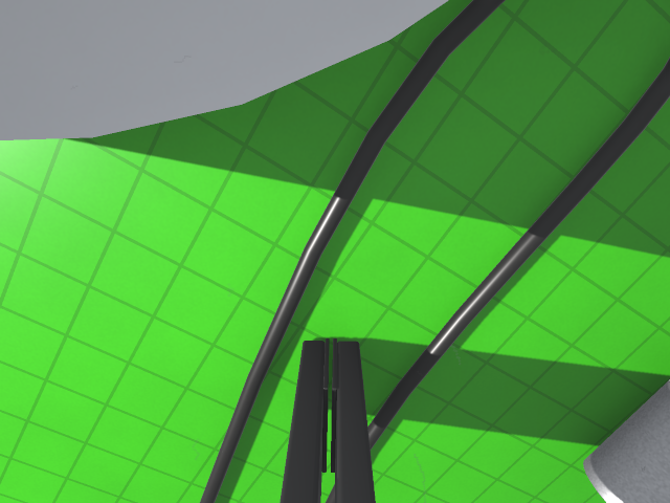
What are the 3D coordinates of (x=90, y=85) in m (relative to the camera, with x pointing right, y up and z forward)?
(-0.036, 0.025, 0.058)

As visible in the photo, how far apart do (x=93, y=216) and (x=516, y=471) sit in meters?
0.141

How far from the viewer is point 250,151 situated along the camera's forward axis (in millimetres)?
84

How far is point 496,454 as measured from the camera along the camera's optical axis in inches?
4.76

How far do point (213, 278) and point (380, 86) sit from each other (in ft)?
0.191

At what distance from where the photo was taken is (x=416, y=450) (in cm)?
11.9

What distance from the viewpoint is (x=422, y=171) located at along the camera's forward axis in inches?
3.44

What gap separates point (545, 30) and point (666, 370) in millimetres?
99

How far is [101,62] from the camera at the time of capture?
5.8 centimetres

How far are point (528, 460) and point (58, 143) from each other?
153 mm

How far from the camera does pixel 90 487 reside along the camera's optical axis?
4.74 inches

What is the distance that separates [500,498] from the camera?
0.128 m

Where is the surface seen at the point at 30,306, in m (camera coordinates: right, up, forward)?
(-0.075, -0.014, 0.097)

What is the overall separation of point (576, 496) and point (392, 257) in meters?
0.109

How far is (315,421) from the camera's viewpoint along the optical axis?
74mm

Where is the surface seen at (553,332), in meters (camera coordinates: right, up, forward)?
(0.058, -0.022, 0.105)

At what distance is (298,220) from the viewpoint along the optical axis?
3.57 inches
